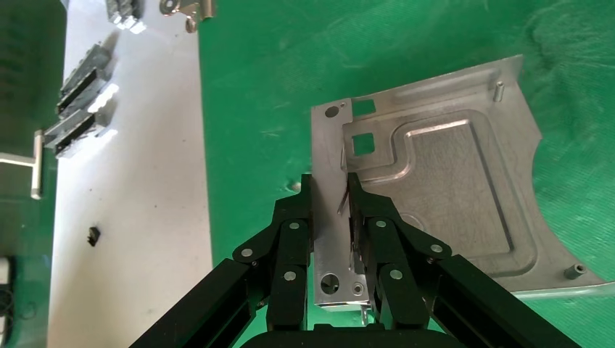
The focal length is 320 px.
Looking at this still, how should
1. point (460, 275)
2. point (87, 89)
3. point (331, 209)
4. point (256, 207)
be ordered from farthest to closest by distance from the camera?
point (87, 89), point (256, 207), point (331, 209), point (460, 275)

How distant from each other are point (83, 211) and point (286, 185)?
444 millimetres

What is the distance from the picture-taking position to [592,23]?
0.517 ft

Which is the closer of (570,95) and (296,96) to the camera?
(570,95)

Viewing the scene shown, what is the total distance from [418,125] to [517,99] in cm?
4.9

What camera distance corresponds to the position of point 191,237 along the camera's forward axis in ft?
1.268

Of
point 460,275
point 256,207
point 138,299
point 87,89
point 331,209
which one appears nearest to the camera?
point 460,275

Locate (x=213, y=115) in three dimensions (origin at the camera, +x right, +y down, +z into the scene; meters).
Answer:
(-0.077, -0.051, 0.256)

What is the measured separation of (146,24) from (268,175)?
425 mm

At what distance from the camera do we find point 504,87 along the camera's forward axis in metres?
0.164

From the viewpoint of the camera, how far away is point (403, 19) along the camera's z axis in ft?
0.664

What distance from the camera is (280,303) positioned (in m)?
0.087

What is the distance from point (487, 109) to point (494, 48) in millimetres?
39

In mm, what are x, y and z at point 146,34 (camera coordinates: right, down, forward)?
(-252, -223, 486)

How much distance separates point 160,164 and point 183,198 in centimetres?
6.6

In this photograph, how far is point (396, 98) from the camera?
0.182 m

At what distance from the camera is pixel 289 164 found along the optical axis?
0.219 meters

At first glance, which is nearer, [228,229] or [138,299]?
[228,229]

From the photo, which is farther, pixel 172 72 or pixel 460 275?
pixel 172 72

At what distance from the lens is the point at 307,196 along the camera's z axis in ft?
0.474

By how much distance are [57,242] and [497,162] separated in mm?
638

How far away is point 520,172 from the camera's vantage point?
152mm

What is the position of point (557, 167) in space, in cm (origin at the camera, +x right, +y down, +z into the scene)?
(12.4, -0.5, 15.5)
